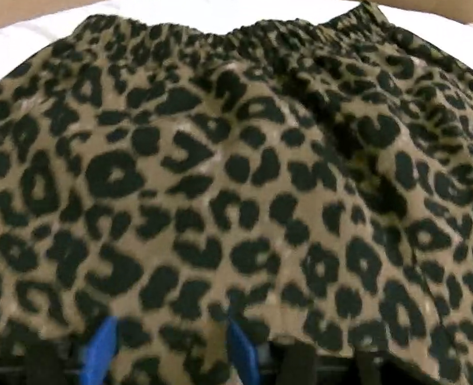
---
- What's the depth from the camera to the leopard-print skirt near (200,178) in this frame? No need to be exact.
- 19 cm
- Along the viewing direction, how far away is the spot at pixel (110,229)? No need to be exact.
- 17 cm
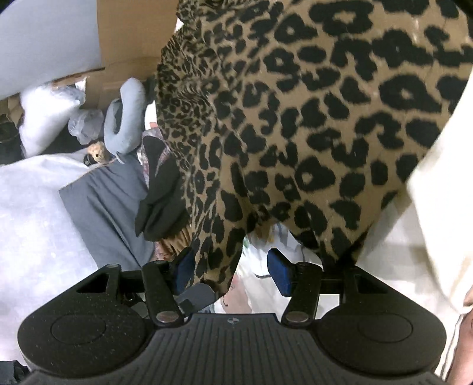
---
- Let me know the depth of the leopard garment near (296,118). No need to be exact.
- 12 cm
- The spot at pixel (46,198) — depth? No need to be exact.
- 69 cm
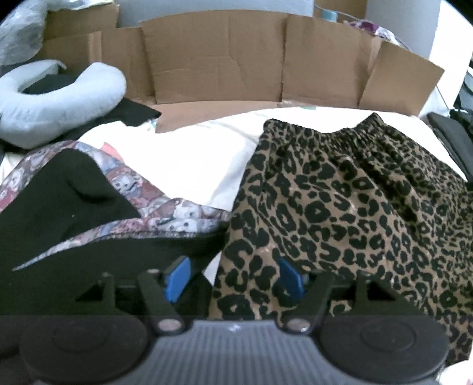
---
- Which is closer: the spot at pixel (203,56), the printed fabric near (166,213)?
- the printed fabric near (166,213)
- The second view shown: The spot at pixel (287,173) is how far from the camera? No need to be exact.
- 13 cm
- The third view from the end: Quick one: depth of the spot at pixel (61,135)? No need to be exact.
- 19 cm
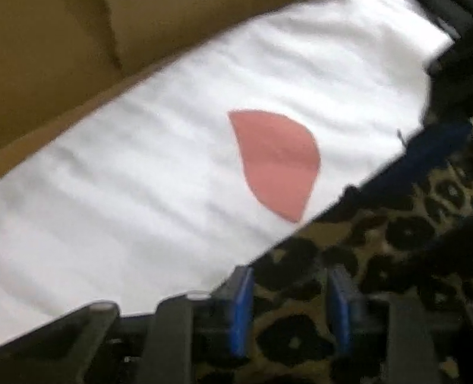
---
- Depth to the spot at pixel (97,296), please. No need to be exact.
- 21 cm
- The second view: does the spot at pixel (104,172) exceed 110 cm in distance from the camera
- no
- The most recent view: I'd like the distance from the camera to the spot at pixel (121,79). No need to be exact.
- 31 cm
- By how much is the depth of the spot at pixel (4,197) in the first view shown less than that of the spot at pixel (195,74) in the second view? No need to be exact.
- 11 cm
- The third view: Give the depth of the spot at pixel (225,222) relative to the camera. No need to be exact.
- 22 cm
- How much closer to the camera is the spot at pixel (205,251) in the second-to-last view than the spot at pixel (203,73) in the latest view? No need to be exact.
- 8 cm
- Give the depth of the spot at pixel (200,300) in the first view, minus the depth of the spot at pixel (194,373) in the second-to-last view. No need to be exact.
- 12 cm
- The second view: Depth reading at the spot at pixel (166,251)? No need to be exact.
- 64 cm
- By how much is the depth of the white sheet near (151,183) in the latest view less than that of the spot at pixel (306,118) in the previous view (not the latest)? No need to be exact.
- 12 cm
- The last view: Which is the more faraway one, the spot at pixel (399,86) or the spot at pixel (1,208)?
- the spot at pixel (399,86)
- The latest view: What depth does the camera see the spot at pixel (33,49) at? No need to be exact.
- 25 cm
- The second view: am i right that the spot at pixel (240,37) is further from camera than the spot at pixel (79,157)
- no
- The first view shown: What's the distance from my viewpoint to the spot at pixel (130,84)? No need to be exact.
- 23 cm
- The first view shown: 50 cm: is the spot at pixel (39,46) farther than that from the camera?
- no
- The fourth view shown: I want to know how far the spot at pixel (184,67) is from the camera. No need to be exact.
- 29 cm
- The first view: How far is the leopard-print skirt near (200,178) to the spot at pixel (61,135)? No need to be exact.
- 8 cm
